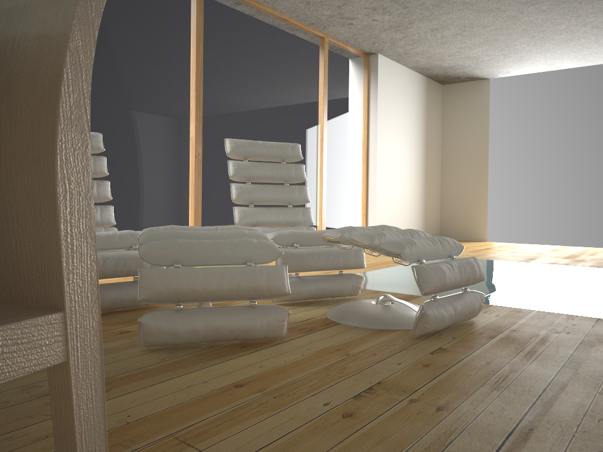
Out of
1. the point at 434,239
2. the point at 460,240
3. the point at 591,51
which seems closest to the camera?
the point at 434,239

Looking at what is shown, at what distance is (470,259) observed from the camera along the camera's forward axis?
241cm

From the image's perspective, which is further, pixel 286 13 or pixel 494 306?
pixel 286 13

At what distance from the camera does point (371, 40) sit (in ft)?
20.0

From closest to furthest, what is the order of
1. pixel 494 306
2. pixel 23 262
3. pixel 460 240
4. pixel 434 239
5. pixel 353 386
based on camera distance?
pixel 23 262, pixel 353 386, pixel 434 239, pixel 494 306, pixel 460 240

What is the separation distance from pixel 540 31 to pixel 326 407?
18.2 feet

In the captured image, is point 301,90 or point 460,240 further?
point 460,240

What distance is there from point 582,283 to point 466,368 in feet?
8.02

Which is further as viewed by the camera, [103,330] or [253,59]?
[253,59]

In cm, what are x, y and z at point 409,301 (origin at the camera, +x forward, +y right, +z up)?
(295, 61, -51)

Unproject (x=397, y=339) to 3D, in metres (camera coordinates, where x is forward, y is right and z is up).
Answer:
(2.10, 0.39, -0.52)

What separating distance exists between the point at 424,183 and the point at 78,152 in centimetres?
755

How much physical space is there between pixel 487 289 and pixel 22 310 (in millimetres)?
3255

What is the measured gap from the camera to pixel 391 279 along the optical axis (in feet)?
12.5

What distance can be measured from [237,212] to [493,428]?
7.36 ft

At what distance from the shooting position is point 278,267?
2.04 metres

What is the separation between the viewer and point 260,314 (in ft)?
6.54

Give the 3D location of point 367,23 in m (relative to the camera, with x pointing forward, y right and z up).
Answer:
(5.49, 0.70, 1.97)

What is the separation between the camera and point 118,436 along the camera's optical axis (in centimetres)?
121

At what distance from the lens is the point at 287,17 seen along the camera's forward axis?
5318 mm

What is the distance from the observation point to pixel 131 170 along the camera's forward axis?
390 centimetres

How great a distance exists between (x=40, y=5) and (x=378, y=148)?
6256mm

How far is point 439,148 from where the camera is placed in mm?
8196
